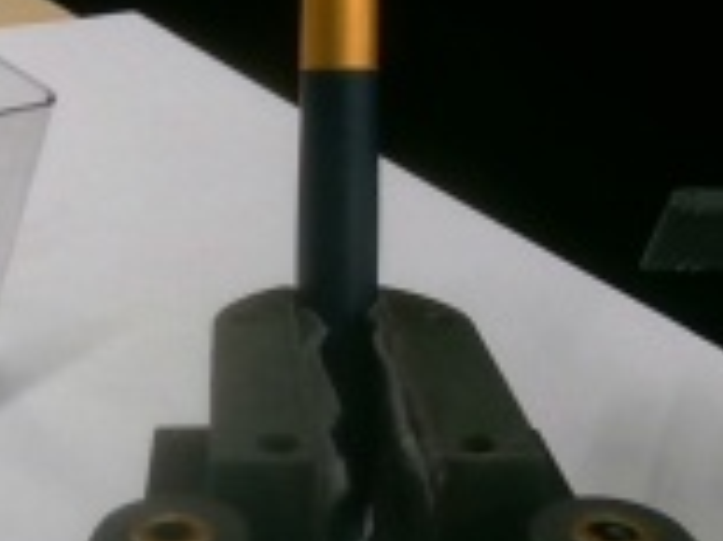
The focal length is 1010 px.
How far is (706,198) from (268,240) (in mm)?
174

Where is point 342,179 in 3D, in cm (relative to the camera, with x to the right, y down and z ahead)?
(-0.2, -0.8, 8.8)

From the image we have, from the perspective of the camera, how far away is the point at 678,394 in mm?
451

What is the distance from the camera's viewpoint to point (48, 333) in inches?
12.02

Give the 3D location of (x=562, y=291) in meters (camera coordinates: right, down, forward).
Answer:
(0.092, 0.010, 0.493)

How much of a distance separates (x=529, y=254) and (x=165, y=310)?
0.753 feet

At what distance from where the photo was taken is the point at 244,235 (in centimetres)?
41.3

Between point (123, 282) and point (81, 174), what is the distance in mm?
73

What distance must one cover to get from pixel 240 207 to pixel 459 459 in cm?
37.4

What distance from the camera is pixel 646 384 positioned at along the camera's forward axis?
0.447 meters

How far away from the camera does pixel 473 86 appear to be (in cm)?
91.7

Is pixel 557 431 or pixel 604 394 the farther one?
pixel 604 394

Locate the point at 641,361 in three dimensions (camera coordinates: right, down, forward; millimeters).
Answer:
(121, 41, 462)

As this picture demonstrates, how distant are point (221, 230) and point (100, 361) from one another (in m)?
0.114

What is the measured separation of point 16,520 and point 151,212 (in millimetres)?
178

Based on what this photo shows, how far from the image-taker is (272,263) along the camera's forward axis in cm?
40.3

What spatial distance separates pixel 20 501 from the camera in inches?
9.63

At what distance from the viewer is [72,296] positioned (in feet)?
1.073

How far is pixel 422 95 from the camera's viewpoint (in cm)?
93.7
